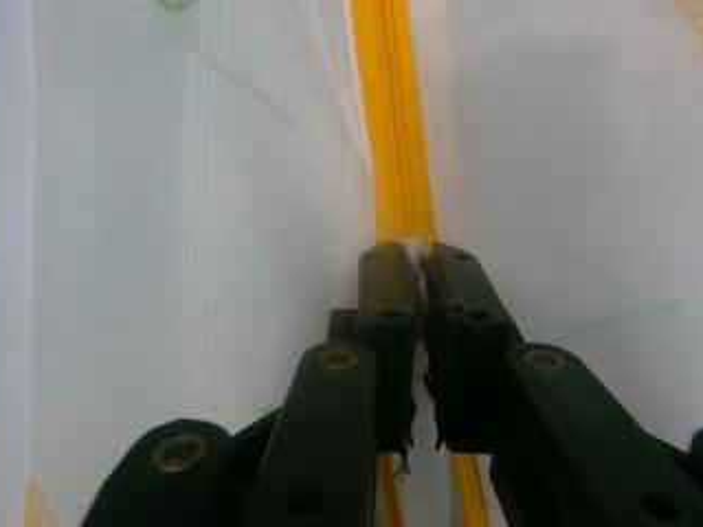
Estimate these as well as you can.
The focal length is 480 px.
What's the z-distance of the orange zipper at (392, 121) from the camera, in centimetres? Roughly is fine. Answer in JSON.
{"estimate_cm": 11}
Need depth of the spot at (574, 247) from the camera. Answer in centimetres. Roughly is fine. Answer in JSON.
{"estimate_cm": 11}
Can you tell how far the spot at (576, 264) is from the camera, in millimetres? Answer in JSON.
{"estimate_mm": 111}
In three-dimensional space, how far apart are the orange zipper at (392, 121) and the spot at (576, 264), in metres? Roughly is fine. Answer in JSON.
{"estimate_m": 0.06}
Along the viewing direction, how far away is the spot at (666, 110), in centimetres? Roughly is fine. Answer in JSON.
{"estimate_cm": 13}
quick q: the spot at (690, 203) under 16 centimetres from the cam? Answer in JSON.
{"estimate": true}
